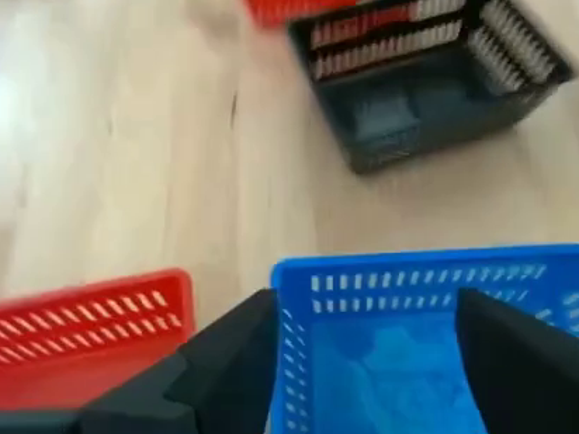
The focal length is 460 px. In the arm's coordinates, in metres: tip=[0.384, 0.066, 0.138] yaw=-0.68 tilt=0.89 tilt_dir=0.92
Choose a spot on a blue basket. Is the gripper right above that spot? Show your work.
Blue basket: at (375, 416)
Spot straight below the gripper: (364, 414)
Gap right in the image ≈ 0.006 m
Gap up in the image ≈ -0.001 m
Image right, in the arm's axes = (cos(yaw), sin(yaw)) = (cos(-0.68), sin(-0.68)) = (0.778, -0.629)
Image up, in the arm's axes = (-sin(yaw), cos(yaw)) = (0.629, 0.778)
Move = gap right * image right + gap up * image up = 0.006 * (0.778, -0.629) + (-0.001) * (0.629, 0.778) = (0.004, -0.005) m
Goal = tip + move = (0.384, 0.066) + (0.004, -0.005) = (0.388, 0.061) m
Length of the move = sqrt(0.004^2 + (-0.005)^2) = 0.006 m
Lined up (within 0.02 m)? 0.006 < 0.02, so yes
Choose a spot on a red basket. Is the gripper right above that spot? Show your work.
Red basket: at (34, 353)
Spot straight below the gripper: (364, 414)
Gap right in the image ≈ -0.173 m
Gap up in the image ≈ 0.027 m
Image right, in the arm's axes = (cos(yaw), sin(yaw)) = (cos(-0.68), sin(-0.68)) = (0.778, -0.629)
Image up, in the arm's axes = (-sin(yaw), cos(yaw)) = (0.629, 0.778)
Move = gap right * image right + gap up * image up = -0.173 * (0.778, -0.629) + 0.027 * (0.629, 0.778) = (-0.118, 0.130) m
Goal = tip + move = (0.384, 0.066) + (-0.118, 0.130) = (0.266, 0.196) m
Length of the move = sqrt((-0.118)^2 + 0.130^2) = 0.176 m
Lined up (within 0.02 m)? 0.176 >= 0.02, so no
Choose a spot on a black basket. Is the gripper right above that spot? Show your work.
Black basket: at (432, 65)
Spot straight below the gripper: (364, 414)
Gap right in the image ≈ 0.057 m
Gap up in the image ≈ 0.240 m
Image right, in the arm's axes = (cos(yaw), sin(yaw)) = (cos(-0.68), sin(-0.68)) = (0.778, -0.629)
Image up, in the arm's axes = (-sin(yaw), cos(yaw)) = (0.629, 0.778)
Move = gap right * image right + gap up * image up = 0.057 * (0.778, -0.629) + 0.240 * (0.629, 0.778) = (0.195, 0.151) m
Goal = tip + move = (0.384, 0.066) + (0.195, 0.151) = (0.579, 0.217) m
Length of the move = sqrt(0.195^2 + 0.151^2) = 0.247 m
Lined up (within 0.02 m)? 0.247 >= 0.02, so no
